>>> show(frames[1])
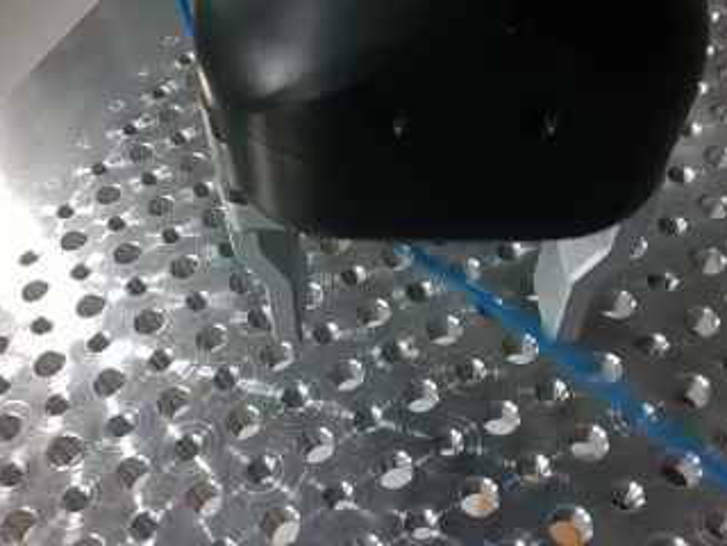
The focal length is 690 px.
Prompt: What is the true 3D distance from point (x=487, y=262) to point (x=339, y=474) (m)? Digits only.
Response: 0.072

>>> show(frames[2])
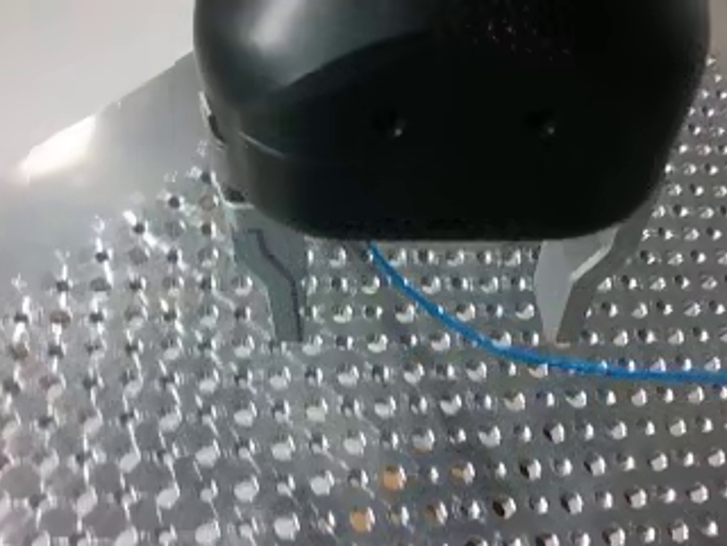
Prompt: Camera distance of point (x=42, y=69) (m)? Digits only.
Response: 0.348

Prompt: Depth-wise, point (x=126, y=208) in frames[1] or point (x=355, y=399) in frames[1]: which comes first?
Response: point (x=355, y=399) in frames[1]

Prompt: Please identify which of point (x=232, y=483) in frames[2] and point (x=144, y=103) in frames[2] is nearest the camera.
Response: point (x=232, y=483) in frames[2]

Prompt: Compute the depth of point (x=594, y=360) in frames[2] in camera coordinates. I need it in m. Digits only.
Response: 0.308

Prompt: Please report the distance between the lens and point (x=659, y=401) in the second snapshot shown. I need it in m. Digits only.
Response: 0.302

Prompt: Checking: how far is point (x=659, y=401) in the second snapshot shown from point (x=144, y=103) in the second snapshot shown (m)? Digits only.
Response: 0.278

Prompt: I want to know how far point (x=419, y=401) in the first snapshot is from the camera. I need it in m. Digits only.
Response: 0.170

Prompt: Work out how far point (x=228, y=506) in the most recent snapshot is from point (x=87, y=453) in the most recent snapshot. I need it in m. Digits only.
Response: 0.055

